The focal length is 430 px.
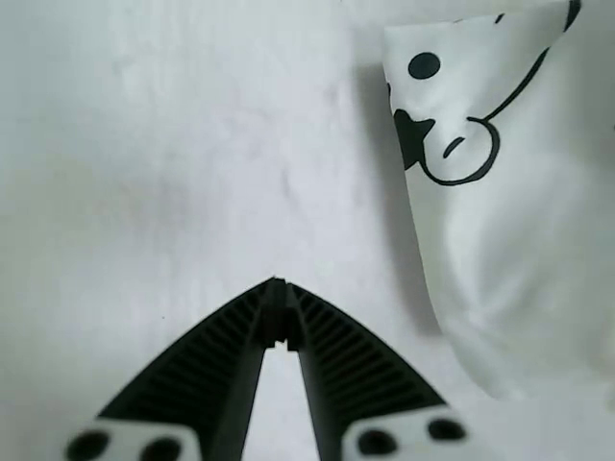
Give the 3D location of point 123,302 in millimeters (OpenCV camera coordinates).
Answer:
(-85, 33, 200)

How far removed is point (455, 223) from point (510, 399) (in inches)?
3.22

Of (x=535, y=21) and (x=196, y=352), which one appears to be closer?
(x=196, y=352)

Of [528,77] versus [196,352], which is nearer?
[196,352]

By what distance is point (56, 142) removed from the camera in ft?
0.642

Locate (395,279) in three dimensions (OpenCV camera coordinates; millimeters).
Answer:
(39, 22, 191)

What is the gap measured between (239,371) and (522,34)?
173mm

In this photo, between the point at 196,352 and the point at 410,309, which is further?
the point at 410,309

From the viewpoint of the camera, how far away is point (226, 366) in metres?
0.095

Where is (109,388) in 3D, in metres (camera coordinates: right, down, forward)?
(-0.093, 0.075, 0.205)

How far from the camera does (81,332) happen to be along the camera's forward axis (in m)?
0.203

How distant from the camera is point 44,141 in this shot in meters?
0.196

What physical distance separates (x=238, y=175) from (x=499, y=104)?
114 millimetres

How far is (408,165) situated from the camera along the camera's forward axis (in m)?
0.183

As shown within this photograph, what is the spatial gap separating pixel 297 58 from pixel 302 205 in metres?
0.062

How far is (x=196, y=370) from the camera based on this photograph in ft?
0.307

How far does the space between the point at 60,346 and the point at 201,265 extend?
0.079m

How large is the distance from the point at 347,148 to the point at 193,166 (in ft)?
0.224

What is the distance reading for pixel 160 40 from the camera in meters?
0.188

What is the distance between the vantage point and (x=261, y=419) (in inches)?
7.88

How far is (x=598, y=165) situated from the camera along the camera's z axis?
178 millimetres
